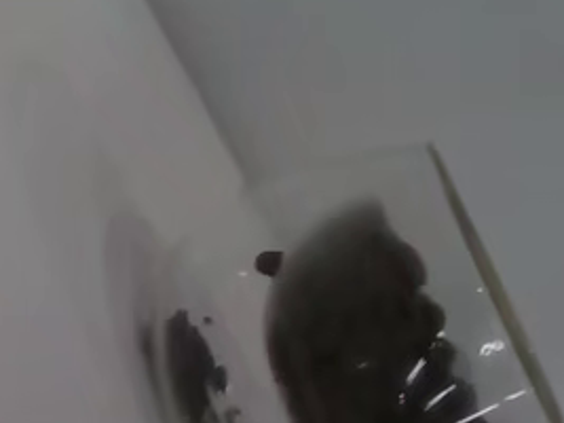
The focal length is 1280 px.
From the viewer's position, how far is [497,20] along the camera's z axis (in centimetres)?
51.4

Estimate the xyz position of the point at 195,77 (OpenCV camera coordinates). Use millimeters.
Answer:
(-35, -54, 517)

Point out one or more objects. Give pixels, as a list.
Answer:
- beans (370, 364)

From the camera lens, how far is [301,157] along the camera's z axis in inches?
21.22

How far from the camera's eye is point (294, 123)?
0.531 meters

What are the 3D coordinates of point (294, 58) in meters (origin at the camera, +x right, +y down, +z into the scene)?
(0.005, -0.062, 0.516)

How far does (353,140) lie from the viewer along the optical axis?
0.536 metres

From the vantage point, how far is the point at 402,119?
53.3cm

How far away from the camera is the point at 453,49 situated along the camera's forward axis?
51.9 cm

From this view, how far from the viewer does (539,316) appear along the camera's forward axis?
586 mm

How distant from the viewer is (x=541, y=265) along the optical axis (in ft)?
1.880
